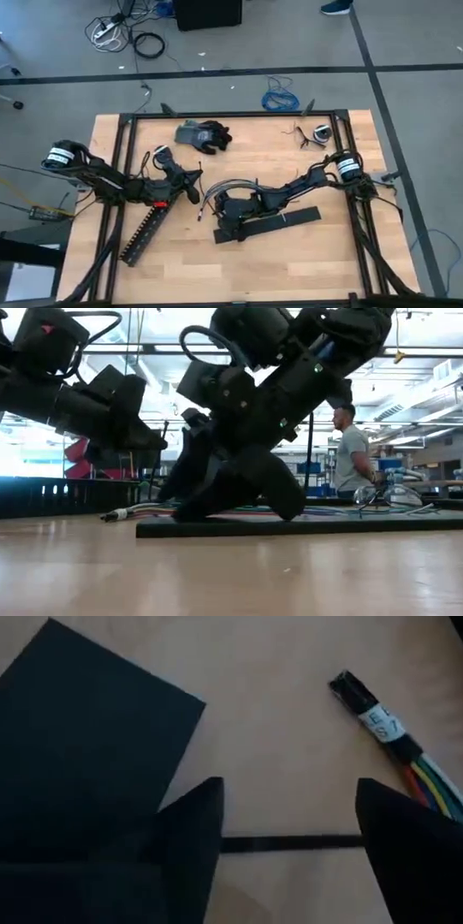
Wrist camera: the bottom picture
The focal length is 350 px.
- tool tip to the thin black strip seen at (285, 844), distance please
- About 17 millimeters from the thin black strip seen at (285, 844).
